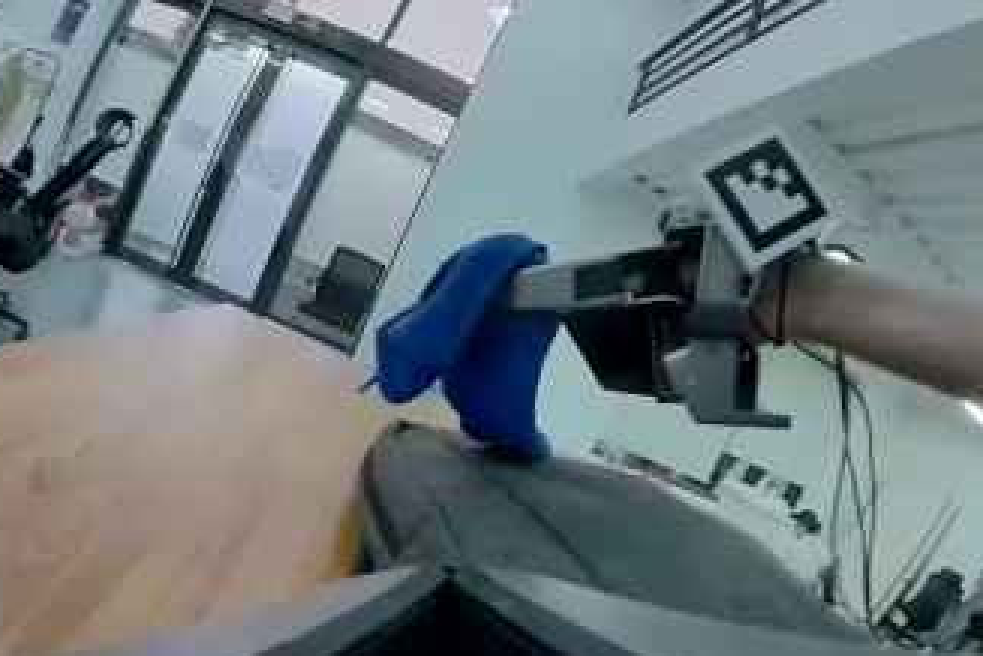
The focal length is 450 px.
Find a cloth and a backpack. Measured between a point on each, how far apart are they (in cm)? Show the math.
Cloth: pixel (476, 332), depth ≈ 29.4 cm
Backpack: pixel (632, 525), depth ≈ 23.1 cm
Difference across the image ≈ 13.6 cm
Depth difference = 29.4 − 23.1 = 6.3 cm
Straight-line distance = √(difference across the image² + depth difference²) = √(13.6² + 6.3²) = 15.0 cm
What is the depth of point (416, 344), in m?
0.285
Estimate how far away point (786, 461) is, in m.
4.608
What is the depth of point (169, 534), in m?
0.264
